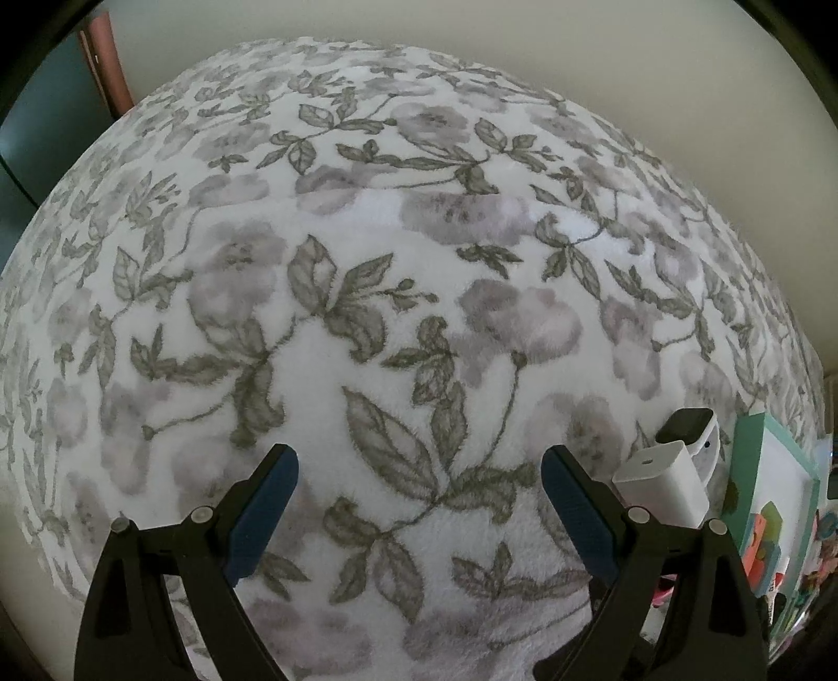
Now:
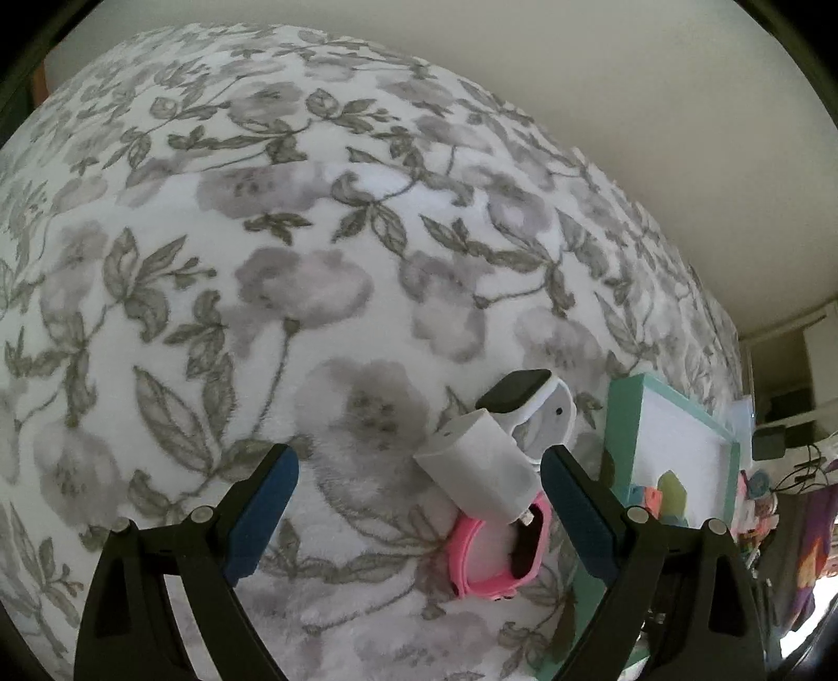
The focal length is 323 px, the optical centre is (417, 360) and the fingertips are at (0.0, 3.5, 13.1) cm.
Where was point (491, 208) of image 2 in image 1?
[656, 257]
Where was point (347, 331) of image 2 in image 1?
[565, 367]
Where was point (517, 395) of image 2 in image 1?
[687, 430]
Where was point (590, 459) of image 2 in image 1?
[719, 486]
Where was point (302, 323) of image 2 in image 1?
[528, 357]
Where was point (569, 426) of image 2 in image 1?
[715, 458]
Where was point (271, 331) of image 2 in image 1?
[501, 362]
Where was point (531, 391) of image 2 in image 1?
[699, 427]
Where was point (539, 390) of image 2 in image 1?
[706, 426]
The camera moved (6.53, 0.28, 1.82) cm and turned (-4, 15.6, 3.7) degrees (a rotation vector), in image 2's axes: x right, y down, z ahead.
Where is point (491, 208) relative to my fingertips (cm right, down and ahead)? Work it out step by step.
Same point in image 1: (656, 257)
Lens distortion: too large to triangulate
Depth ≈ 19.2 cm
Right of the camera ≈ 4.9 cm
Down from the camera ≈ -10.0 cm
Offset = (right, down, depth) − fingertips = (4.9, -10.0, 19.2) − (0.0, 3.5, 13.1) = (4.9, -13.5, 6.1) cm
Between the fingers? no
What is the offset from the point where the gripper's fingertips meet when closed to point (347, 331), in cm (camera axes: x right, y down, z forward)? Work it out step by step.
Same point in image 1: (565, 367)
Lens distortion: too large to triangulate
Depth ≈ 15.0 cm
Right of the camera = (x − centre x) × depth / focal length = (347 − 417) × 15.0 / 323 = -3.3 cm
Down from the camera = (y − centre y) × depth / focal length = (331 − 360) × 15.0 / 323 = -1.3 cm
Offset = (right, down, depth) − fingertips = (-3.3, -1.3, 15.0) − (0.0, 3.5, 13.1) = (-3.3, -4.8, 1.9) cm
Between the fingers? no
